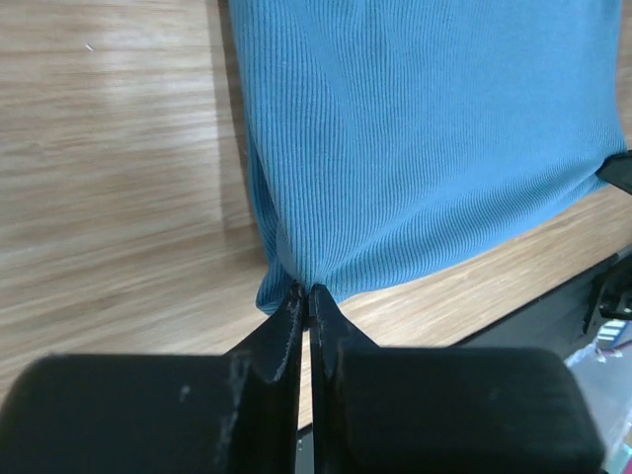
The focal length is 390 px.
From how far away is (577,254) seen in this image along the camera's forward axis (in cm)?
33.0

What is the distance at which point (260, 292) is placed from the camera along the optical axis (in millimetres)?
149

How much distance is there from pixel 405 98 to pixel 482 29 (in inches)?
1.99

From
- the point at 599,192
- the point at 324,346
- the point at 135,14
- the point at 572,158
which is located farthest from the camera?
the point at 599,192

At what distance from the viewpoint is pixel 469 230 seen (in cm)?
19.2

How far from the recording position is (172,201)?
13.0cm

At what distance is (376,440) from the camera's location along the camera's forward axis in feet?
0.10

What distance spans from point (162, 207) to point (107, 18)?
2.19 inches

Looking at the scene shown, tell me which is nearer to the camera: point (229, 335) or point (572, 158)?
point (229, 335)

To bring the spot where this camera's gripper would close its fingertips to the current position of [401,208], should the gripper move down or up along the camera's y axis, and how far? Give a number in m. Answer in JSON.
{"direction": "up", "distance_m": 0.031}

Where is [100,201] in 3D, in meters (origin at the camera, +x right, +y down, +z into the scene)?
(-0.067, -0.011, 0.119)

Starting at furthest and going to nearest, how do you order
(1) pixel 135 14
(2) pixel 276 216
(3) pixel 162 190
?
(2) pixel 276 216 → (3) pixel 162 190 → (1) pixel 135 14

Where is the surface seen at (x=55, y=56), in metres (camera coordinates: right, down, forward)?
(-0.068, -0.048, 0.100)

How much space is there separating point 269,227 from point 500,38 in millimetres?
136

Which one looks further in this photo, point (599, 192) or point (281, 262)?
point (599, 192)

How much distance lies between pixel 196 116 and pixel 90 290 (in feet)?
0.22

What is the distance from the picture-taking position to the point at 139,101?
0.11m

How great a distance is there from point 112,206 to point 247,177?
4.6 centimetres

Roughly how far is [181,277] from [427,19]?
0.451 feet

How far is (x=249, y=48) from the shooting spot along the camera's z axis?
0.12 metres

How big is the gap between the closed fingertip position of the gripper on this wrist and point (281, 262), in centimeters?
1.4

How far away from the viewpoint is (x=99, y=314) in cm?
13.1

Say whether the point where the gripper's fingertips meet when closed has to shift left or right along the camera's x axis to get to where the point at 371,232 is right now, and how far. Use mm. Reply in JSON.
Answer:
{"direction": "right", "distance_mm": 26}

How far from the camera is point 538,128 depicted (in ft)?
0.67

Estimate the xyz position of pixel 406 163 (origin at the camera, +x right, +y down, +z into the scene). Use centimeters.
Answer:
(3.8, -3.2, 16.4)

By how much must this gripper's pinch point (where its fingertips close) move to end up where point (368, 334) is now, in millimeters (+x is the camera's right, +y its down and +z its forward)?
(32, 35, 66)

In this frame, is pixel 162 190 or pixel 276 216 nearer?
pixel 162 190
